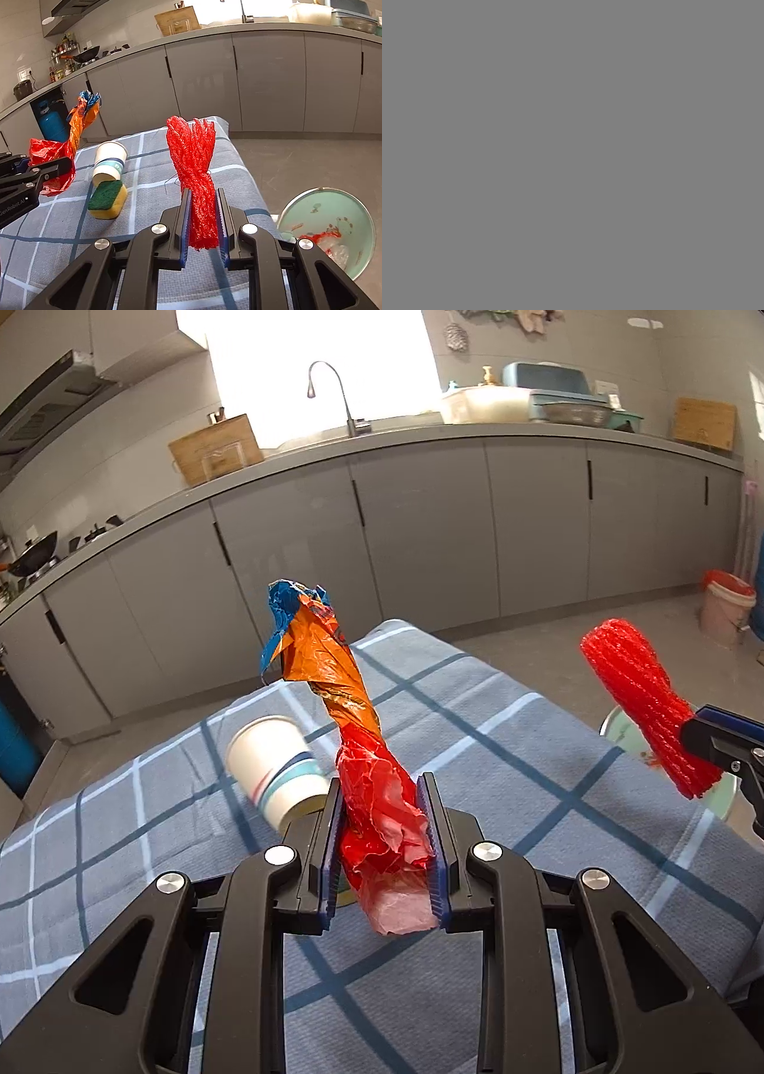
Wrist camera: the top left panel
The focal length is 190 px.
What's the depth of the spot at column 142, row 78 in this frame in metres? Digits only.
1.221
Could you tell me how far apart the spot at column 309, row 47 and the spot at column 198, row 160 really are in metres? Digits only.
1.082
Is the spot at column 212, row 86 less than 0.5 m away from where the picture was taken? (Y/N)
N
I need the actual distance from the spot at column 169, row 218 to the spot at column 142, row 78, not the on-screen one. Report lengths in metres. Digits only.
1.314
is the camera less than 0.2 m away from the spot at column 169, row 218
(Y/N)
Y
